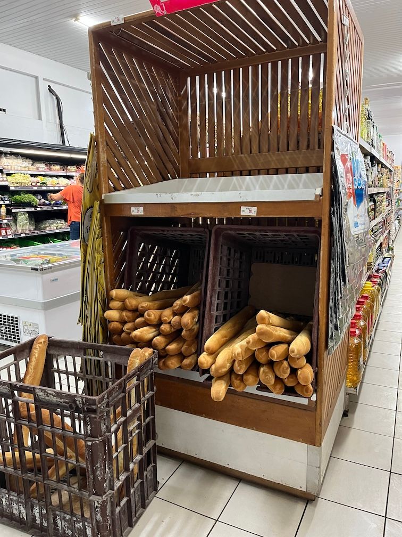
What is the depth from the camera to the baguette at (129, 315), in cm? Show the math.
Edge pixels: (120, 315), (138, 315)
Actual span across the line of sight ≈ 9.1 cm
Apparent span = 138 - 120 = 18 px
Focal length ≈ 400 px
Depth = focal length * actual span / apparent span = 400 * 9.1 / 18 = 202.2 cm
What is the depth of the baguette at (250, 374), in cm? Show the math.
Edge pixels: (253, 361), (253, 386)
Actual span across the line of sight ≈ 10.3 cm
Apparent span = 386 - 361 = 25 px
Depth = focal length * actual span / apparent span = 400 * 10.3 / 25 = 164.8 cm
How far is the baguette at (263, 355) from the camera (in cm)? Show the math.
Edge pixels: (263, 347), (263, 364)
Actual span across the line of sight ≈ 7.3 cm
Apparent span = 364 - 347 = 17 px
Depth = focal length * actual span / apparent span = 400 * 7.3 / 17 = 171.8 cm
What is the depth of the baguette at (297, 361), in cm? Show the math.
Edge pixels: (288, 361), (306, 361)
Actual span across the line of sight ≈ 7.3 cm
Apparent span = 306 - 288 = 18 px
Depth = focal length * actual span / apparent span = 400 * 7.3 / 18 = 162.2 cm
